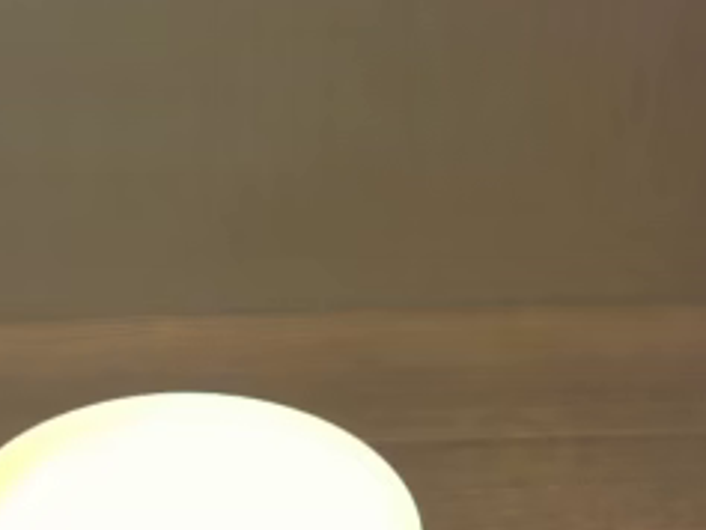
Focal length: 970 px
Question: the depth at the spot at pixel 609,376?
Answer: Measured from the camera, the spot at pixel 609,376 is 587 mm away.

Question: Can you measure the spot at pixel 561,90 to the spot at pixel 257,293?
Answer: The actual distance between the spot at pixel 561,90 and the spot at pixel 257,293 is close to 223 mm.

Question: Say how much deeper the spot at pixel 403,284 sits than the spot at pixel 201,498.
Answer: The depth of the spot at pixel 403,284 exceeds that of the spot at pixel 201,498 by 232 mm.

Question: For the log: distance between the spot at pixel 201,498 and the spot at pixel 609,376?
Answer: In the real scene, the spot at pixel 201,498 and the spot at pixel 609,376 are separated by 269 mm, point to point.

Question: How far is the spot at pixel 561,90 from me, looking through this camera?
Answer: The camera's distance to the spot at pixel 561,90 comes out to 638 mm.

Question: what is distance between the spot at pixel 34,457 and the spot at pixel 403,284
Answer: Between the spot at pixel 34,457 and the spot at pixel 403,284, the distance is 309 mm.

